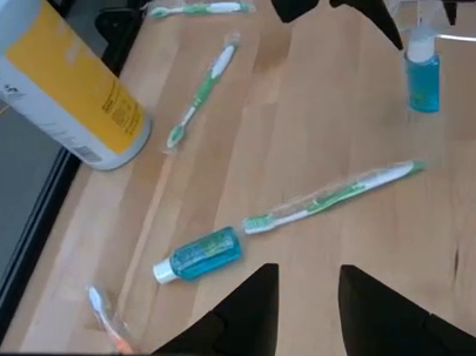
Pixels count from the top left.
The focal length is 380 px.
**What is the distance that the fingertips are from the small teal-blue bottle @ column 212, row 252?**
27.6 centimeters.

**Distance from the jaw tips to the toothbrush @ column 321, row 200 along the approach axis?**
26.5 centimeters.

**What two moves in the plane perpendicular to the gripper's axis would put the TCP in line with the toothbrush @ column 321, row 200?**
Right: 3.8 centimeters and down: 6.1 centimeters.

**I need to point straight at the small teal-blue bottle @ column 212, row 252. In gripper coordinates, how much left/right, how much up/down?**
Left: 7.0 centimeters and down: 10.8 centimeters.

